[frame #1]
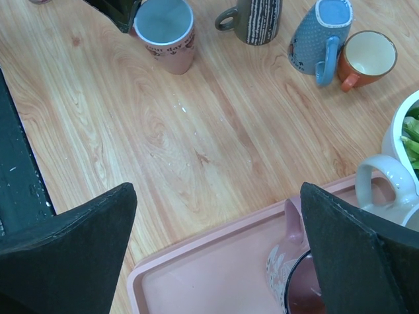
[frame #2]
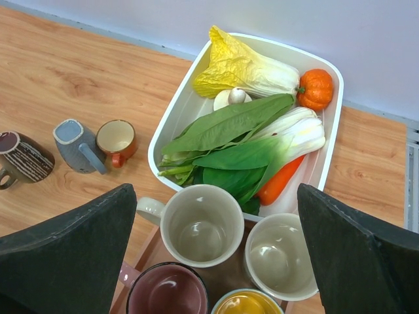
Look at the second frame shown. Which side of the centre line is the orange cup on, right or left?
left
